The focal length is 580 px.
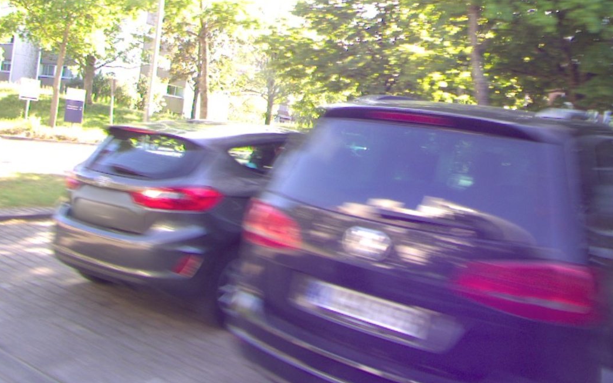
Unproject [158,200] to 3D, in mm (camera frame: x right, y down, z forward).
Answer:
(-1010, 54, 4236)

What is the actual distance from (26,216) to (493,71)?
962cm

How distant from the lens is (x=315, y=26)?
50.0 ft

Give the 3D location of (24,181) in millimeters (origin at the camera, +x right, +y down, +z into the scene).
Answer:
(-4613, -187, 10418)

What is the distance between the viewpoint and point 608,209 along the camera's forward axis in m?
2.49

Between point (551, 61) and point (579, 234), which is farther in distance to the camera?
point (551, 61)

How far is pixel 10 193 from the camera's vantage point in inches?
342

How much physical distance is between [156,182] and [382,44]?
1347 cm

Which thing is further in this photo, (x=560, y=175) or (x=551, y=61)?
(x=551, y=61)

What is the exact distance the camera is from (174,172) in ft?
14.2

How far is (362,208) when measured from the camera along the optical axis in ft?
8.24

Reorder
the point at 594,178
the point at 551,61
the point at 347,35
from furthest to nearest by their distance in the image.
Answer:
the point at 347,35, the point at 551,61, the point at 594,178

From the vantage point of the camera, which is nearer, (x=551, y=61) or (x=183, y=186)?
(x=183, y=186)

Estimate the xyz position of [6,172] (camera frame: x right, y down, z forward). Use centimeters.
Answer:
(-529, -35, 1124)

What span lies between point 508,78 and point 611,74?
470cm

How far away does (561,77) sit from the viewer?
12983 millimetres

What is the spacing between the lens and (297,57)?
16291mm

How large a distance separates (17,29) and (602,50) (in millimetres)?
23509

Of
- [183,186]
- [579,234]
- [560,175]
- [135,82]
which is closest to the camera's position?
[579,234]

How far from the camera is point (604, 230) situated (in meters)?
2.36

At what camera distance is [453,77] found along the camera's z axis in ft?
42.3

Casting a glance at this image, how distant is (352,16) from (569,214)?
13.0 m

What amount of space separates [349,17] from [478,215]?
1276 cm
